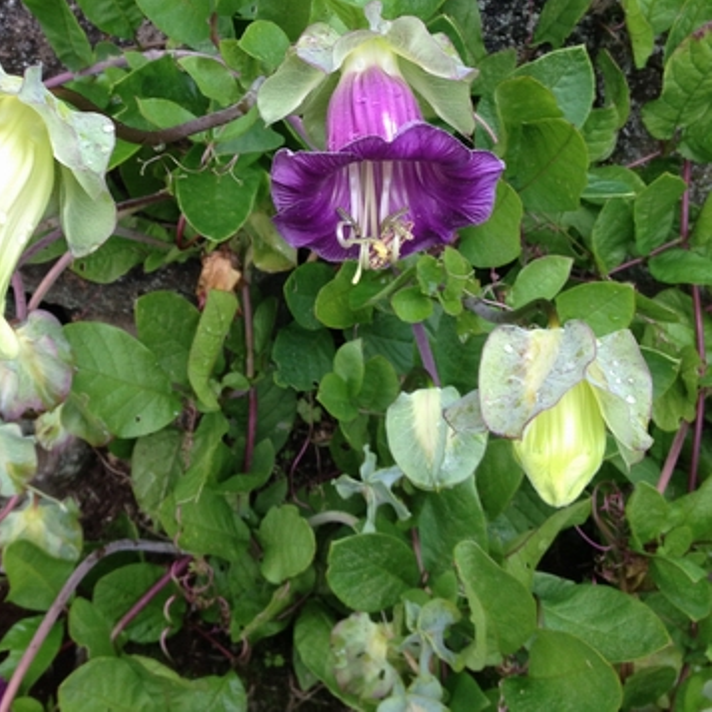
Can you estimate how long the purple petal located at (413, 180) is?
5.1 cm
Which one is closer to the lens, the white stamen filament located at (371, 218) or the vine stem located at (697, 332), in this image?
the white stamen filament
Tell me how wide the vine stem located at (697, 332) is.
0.2 cm
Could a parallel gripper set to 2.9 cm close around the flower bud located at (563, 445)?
yes
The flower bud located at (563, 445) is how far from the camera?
31.1 cm
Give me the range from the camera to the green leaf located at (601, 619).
36.4 cm
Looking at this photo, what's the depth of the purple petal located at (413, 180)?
32.3 cm
